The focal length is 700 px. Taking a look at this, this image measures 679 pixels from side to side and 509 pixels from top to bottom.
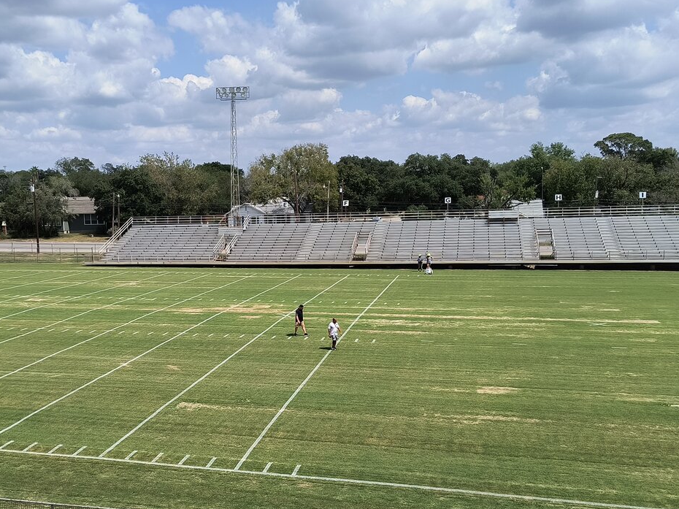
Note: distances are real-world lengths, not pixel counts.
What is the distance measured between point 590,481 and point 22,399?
1535 centimetres

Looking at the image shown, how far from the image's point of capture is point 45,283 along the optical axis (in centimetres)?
4678

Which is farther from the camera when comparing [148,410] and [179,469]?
[148,410]

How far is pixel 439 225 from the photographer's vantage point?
218 ft

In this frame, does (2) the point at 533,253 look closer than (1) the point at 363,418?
No

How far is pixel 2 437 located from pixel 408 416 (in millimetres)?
10430

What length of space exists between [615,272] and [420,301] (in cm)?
2147

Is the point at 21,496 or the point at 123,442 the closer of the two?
the point at 21,496

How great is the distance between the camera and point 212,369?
2328cm

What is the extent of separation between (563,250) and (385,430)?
44.7 meters

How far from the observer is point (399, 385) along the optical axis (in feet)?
71.0

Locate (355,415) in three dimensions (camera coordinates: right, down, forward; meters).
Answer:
(0.42, 4.32, 18.77)

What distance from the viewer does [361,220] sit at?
7319cm

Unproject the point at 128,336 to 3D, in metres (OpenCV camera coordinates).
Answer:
(-8.80, 3.43, 28.64)

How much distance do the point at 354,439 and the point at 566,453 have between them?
4777 mm

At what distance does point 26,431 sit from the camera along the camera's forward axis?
56.6 ft

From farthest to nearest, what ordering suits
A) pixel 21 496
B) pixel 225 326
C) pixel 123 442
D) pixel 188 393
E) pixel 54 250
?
pixel 54 250
pixel 225 326
pixel 188 393
pixel 123 442
pixel 21 496

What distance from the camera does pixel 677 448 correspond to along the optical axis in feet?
54.0

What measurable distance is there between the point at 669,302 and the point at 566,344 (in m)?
12.6

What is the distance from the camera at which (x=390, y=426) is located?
1792 cm

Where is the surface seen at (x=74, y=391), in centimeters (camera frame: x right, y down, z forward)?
(-808, 419, 2071)

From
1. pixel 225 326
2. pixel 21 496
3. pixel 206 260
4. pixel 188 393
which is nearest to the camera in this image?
pixel 21 496

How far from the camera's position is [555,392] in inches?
822
